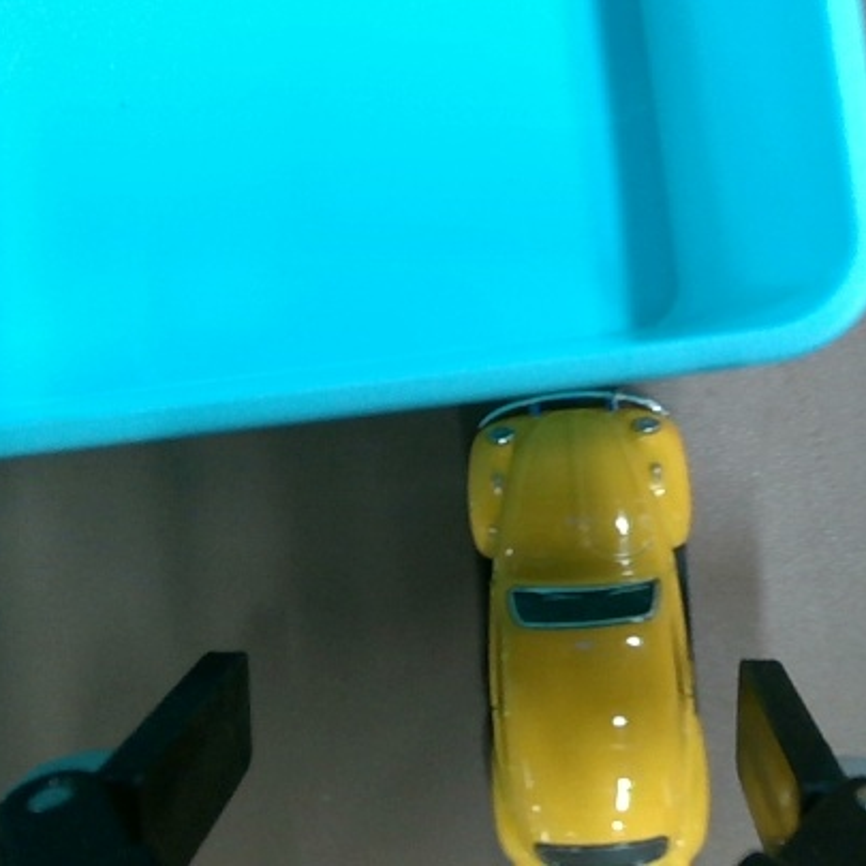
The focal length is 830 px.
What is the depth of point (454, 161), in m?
0.184
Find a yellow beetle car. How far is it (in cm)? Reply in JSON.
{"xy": [580, 503], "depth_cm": 15.3}
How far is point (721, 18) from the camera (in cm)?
14.6
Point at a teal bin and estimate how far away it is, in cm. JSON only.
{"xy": [276, 129], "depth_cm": 18.6}
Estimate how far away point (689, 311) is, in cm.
17.6
